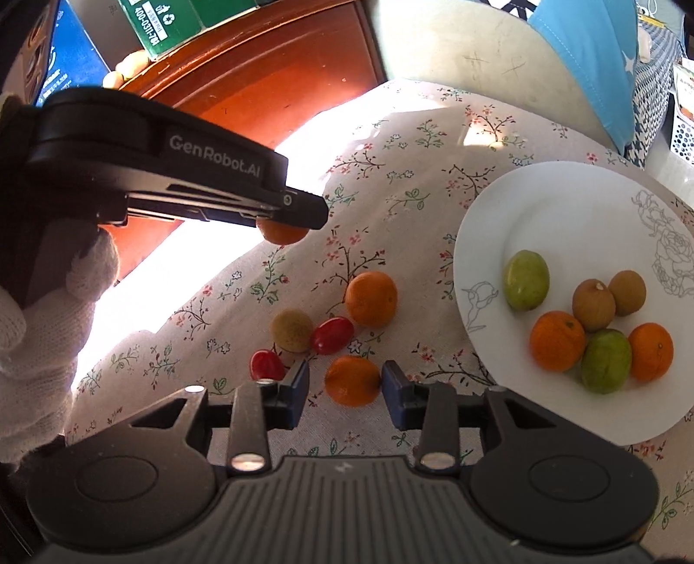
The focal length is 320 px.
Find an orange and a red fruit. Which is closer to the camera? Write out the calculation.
Orange: pixel (558, 336), depth ≈ 12.9 cm
Red fruit: pixel (333, 333), depth ≈ 19.0 cm
Comparison: 12.9 < 19.0
Answer: orange
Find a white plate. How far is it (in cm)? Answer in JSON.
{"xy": [594, 224], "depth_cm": 17.6}
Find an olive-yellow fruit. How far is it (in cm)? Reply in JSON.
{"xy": [594, 306], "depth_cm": 13.0}
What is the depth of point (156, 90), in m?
0.226
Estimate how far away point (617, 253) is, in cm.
16.0
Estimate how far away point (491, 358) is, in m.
0.151
